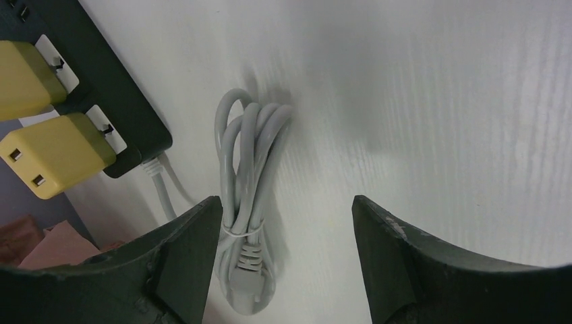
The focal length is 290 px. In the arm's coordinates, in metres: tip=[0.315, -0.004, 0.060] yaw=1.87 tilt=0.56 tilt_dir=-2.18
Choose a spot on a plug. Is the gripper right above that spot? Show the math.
Plug: pixel (56, 151)
Spot straight below the gripper: (313, 161)
Gap right in the picture ≈ -0.139 m
Gap up in the picture ≈ 0.014 m
Picture right, in the arm's axes = (cos(yaw), sin(yaw)) = (cos(1.87), sin(1.87)) = (-0.295, 0.956)
Picture up, in the arm's axes = (-sin(yaw), cos(yaw)) = (-0.956, -0.295)
Move = gap right × picture right + gap up × picture up = -0.139 × (-0.295, 0.956) + 0.014 × (-0.956, -0.295) = (0.028, -0.137) m
Target = tip + move = (0.315, -0.004) + (0.028, -0.137) = (0.343, -0.141) m
Length of the move = √(0.028² + (-0.137)²) = 0.140 m
Lined up (within 0.02 m)? 0.140 ≥ 0.02, so no
